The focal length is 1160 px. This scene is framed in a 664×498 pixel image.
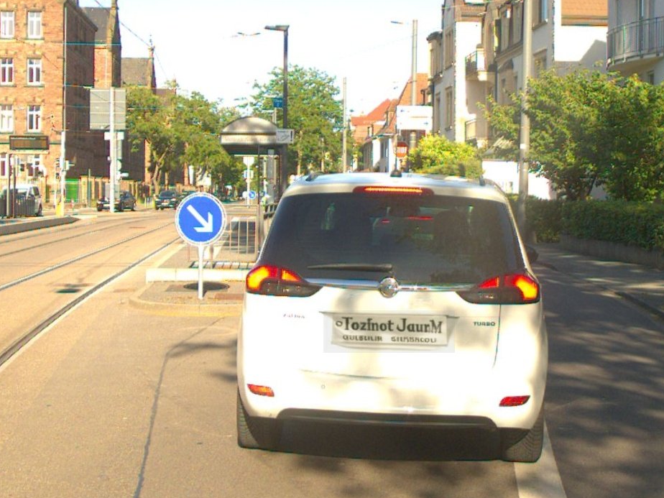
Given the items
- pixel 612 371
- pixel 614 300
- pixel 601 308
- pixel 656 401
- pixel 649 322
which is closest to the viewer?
pixel 656 401

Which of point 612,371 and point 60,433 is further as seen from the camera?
point 612,371

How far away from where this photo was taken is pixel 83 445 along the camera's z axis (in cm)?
721

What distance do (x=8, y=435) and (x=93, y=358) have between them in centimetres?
332

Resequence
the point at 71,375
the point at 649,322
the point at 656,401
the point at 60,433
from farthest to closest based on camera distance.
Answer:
the point at 649,322, the point at 71,375, the point at 656,401, the point at 60,433

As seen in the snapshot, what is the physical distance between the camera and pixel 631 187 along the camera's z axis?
29.1 m

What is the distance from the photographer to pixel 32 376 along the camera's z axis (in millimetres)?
9721

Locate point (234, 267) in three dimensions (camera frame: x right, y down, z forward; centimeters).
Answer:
(-154, 28, 1842)

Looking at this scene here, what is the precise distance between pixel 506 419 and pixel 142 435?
2449 mm

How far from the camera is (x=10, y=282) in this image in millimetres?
19310

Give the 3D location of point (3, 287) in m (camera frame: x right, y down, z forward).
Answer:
(-5.24, 0.57, 18.59)

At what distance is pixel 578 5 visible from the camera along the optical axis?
162 feet

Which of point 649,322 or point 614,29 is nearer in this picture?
point 649,322

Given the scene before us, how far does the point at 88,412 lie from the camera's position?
817 cm

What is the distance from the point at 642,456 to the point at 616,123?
22.8 m

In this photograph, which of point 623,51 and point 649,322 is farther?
point 623,51

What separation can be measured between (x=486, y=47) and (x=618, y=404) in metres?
58.6

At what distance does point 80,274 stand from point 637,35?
23317 millimetres

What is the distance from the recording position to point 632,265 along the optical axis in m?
24.5

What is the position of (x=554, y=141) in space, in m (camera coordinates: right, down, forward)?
(6.72, -3.10, 34.95)

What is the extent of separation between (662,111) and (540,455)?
23090 millimetres

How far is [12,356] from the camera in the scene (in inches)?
426

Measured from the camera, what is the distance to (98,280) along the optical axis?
64.7 feet
